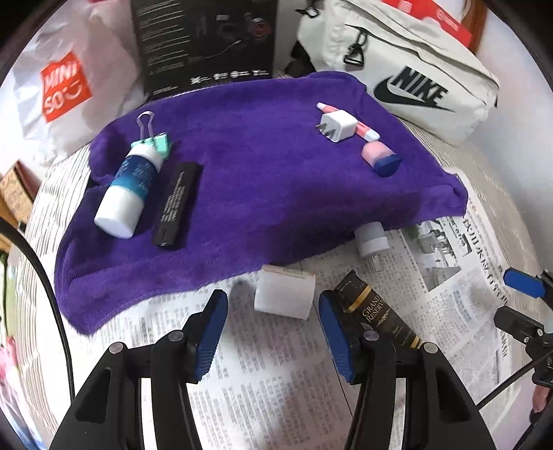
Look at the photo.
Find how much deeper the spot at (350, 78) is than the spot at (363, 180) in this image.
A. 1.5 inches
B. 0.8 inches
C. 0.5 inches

A. 1.5 inches

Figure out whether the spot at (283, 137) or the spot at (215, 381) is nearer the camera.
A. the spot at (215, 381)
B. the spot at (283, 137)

A. the spot at (215, 381)

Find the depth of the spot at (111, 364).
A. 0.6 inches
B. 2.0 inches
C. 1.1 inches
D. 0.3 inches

B. 2.0 inches

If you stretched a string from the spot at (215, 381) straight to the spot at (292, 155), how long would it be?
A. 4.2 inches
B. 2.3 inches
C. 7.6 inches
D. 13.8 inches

C. 7.6 inches

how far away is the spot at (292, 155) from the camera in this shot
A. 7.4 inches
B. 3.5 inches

A. 7.4 inches

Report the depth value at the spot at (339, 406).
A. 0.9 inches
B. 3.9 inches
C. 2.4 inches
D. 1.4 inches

B. 3.9 inches

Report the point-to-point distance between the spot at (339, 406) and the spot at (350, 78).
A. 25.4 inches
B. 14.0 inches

B. 14.0 inches

